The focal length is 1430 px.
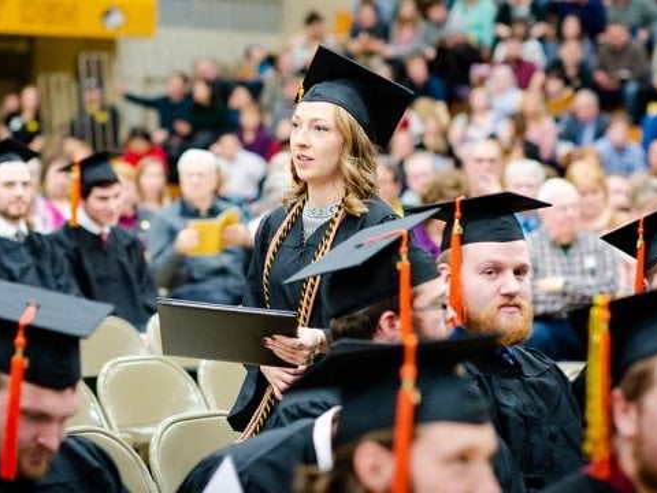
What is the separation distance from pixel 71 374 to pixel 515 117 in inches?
451

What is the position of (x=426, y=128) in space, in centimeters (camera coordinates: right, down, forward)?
(94, -114, 1378)

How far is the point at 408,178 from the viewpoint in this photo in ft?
35.8

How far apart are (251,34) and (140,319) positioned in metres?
10.6

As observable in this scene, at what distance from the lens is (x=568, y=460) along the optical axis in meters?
4.74

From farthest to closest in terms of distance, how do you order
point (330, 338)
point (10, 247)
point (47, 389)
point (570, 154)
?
point (570, 154), point (10, 247), point (330, 338), point (47, 389)

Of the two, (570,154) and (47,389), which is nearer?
(47,389)

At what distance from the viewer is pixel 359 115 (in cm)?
496

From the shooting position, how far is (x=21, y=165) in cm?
825

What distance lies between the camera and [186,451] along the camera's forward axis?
502cm

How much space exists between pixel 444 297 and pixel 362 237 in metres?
0.30

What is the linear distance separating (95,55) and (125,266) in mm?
9052

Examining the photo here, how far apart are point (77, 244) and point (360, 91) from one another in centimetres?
411

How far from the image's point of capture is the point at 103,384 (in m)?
6.15

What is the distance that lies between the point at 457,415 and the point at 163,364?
3425 millimetres

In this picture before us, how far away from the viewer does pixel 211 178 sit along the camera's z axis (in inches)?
403

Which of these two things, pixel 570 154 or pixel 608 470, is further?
pixel 570 154

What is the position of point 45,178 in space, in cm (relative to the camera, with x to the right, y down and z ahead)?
(-222, -53, 1112)

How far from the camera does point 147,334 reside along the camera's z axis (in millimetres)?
7786

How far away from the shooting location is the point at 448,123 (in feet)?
47.3

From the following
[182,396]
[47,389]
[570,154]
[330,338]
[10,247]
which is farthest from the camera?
[570,154]

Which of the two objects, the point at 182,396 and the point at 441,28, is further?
the point at 441,28

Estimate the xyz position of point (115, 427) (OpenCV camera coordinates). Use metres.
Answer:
(-0.91, 0.77, 6.04)
